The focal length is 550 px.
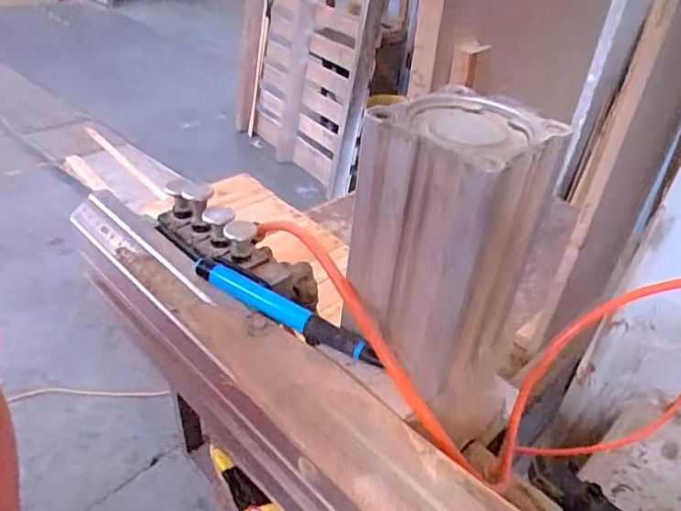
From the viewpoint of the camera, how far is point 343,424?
246 mm

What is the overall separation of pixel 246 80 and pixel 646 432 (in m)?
2.13

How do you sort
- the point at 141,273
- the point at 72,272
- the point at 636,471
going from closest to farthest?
the point at 141,273 < the point at 636,471 < the point at 72,272

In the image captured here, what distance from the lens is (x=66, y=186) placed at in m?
2.11

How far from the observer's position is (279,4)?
1.72 m

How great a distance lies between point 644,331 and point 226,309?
63.0 cm

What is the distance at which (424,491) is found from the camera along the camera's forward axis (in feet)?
0.73

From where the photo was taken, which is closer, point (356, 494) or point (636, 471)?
point (356, 494)

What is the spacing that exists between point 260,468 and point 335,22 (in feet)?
5.68

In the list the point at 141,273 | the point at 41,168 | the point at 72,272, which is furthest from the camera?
the point at 41,168

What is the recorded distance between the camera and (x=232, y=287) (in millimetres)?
300

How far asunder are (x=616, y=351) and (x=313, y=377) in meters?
0.65

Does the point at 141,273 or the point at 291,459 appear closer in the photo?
the point at 291,459

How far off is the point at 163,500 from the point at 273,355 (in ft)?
4.45

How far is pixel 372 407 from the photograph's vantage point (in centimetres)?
25.1

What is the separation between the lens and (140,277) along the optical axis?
1.067 feet

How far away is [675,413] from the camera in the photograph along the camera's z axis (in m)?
0.70

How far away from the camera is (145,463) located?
1.48 m

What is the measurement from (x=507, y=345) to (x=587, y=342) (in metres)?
0.25

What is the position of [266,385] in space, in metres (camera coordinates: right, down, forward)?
(-0.036, 0.062, 0.262)

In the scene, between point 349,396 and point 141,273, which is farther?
point 141,273

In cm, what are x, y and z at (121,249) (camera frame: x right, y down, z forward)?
(-13.6, -0.4, 34.0)

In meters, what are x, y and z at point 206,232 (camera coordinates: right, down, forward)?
(-0.082, -0.014, 0.334)
